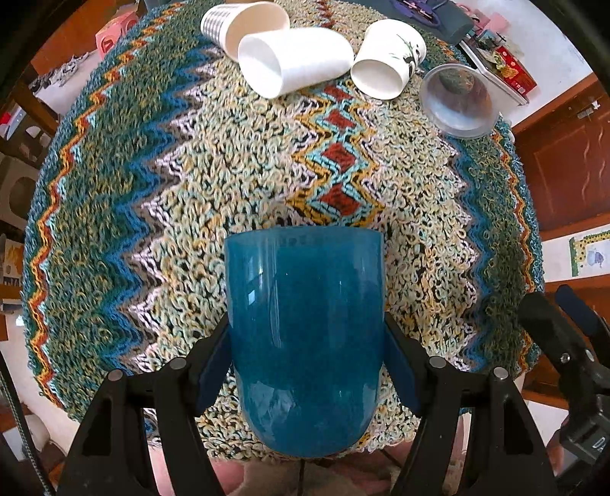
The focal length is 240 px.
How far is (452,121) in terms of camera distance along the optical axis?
0.670ft

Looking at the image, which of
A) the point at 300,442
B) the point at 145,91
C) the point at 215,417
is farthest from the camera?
the point at 145,91

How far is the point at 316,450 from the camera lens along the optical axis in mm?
83

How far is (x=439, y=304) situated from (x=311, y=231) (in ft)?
0.47

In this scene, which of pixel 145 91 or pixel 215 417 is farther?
pixel 145 91

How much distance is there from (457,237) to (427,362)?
0.15 m

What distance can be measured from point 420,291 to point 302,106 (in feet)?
0.59

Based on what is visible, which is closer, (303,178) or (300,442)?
(300,442)

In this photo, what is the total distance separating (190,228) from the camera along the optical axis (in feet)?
0.47

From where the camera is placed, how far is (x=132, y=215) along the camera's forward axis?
0.14 meters

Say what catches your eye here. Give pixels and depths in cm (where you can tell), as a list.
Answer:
- zigzag knitted tablecloth [236, 183]: 15.2 cm
- blue translucent cup [305, 335]: 8.3 cm
- patterned cup [239, 22]

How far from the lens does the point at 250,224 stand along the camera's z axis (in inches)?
5.86

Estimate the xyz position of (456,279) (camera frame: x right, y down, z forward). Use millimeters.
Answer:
(131, 21, 173)

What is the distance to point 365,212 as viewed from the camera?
0.16 meters

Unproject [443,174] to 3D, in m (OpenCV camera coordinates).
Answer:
(0.133, -0.078, 0.188)

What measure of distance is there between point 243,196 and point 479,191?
0.791 feet

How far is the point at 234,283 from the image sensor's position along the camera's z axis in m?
0.09

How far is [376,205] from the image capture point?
0.17 metres
